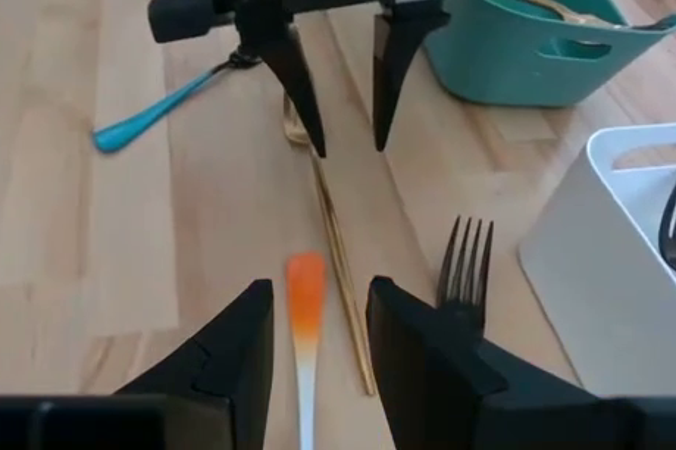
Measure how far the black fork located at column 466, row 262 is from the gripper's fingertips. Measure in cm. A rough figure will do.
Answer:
19 cm.
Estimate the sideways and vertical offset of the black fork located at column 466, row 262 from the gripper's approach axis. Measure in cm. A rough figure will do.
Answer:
Right: 10 cm / down: 7 cm.
